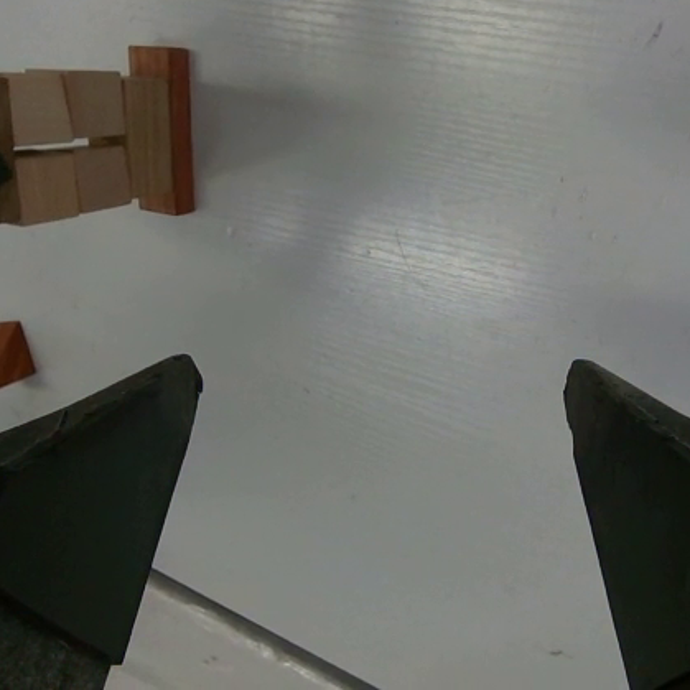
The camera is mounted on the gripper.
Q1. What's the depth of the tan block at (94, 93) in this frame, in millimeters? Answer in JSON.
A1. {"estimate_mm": 299}

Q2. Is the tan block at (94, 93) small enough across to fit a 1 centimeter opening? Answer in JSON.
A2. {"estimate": false}

